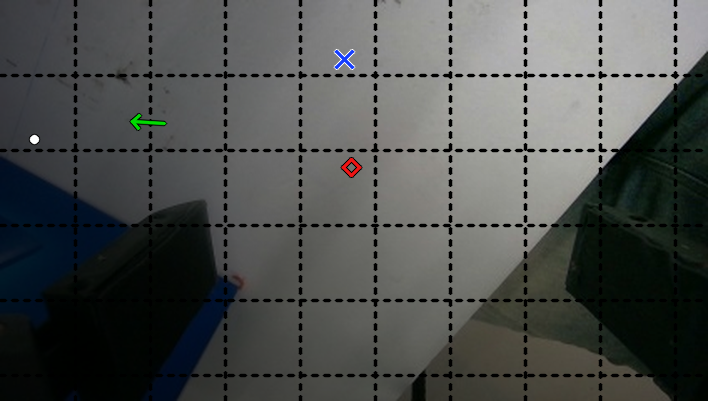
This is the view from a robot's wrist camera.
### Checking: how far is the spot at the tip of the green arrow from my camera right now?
20.3 centimetres

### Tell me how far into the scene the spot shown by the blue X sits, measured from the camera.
19.3 centimetres

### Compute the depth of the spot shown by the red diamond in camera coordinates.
21.2 centimetres

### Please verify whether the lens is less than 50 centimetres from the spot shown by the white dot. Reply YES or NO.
YES

